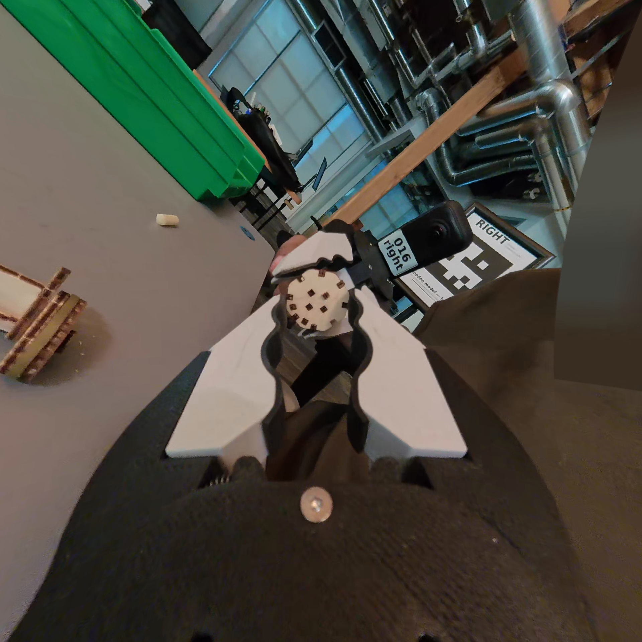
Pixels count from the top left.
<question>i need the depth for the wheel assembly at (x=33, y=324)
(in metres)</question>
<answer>Around 0.089 m.</answer>
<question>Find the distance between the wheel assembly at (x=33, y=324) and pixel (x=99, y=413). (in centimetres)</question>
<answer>Straight line: 4.7 cm.</answer>
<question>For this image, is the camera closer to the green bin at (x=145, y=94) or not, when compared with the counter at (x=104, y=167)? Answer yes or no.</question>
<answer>No</answer>
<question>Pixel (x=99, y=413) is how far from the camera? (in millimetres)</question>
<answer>Around 116 mm.</answer>
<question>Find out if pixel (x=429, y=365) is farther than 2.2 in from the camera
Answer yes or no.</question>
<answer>Yes</answer>
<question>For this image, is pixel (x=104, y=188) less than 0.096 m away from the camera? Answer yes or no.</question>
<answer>No</answer>
